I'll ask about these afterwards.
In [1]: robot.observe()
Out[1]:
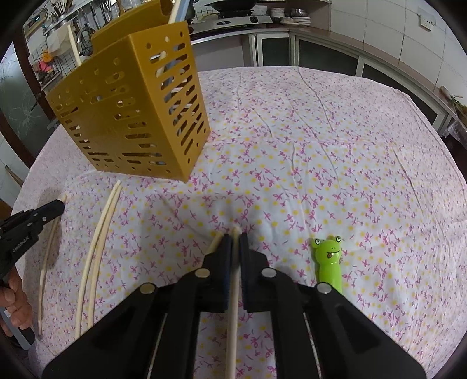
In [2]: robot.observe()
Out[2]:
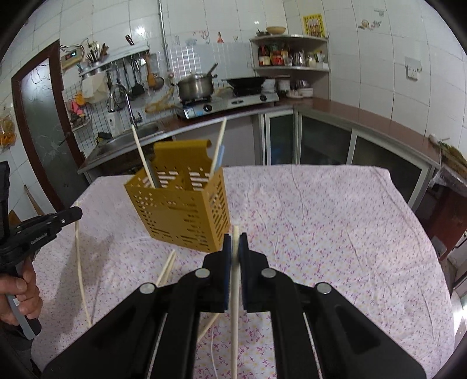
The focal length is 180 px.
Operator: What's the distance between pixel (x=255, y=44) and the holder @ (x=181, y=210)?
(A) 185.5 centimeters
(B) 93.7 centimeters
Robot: (A)
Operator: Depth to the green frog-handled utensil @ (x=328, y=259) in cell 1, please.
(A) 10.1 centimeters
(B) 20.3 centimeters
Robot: (A)
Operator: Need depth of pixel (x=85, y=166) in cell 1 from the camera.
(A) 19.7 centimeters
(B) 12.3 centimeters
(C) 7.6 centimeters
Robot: (A)
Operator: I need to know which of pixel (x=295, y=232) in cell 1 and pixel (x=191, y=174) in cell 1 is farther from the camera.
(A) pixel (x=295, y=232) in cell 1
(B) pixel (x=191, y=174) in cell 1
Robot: (B)
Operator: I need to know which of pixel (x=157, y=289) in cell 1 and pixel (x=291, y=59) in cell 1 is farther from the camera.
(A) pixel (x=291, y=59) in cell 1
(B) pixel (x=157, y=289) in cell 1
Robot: (A)
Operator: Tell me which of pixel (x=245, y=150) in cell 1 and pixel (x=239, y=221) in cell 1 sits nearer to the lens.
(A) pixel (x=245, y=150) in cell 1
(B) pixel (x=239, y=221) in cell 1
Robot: (B)
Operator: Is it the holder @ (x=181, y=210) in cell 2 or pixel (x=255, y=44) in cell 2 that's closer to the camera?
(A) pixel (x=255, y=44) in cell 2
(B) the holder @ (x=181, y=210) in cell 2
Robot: (B)
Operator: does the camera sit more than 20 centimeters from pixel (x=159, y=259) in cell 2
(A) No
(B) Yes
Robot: (B)
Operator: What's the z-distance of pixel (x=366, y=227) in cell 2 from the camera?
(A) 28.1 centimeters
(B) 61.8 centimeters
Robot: (A)
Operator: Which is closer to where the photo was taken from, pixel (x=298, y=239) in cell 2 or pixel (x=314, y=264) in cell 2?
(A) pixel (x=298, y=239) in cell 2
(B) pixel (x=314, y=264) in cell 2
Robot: (B)
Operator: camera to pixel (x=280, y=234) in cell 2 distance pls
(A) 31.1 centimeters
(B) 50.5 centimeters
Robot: (A)
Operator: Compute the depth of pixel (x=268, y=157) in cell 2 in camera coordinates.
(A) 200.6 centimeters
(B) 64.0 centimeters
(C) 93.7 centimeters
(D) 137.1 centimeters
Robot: (D)
